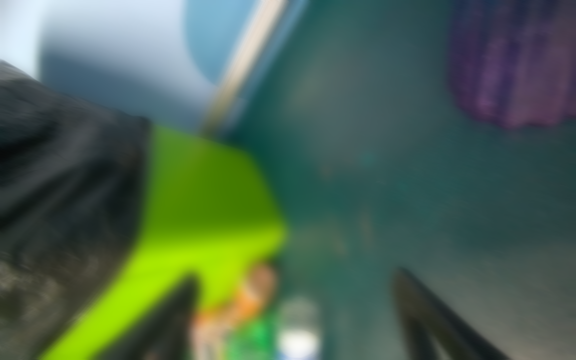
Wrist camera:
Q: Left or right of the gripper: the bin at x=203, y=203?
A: Left for the bin at x=203, y=203.
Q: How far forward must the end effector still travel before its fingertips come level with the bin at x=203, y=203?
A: About 0.169 m along the axis.
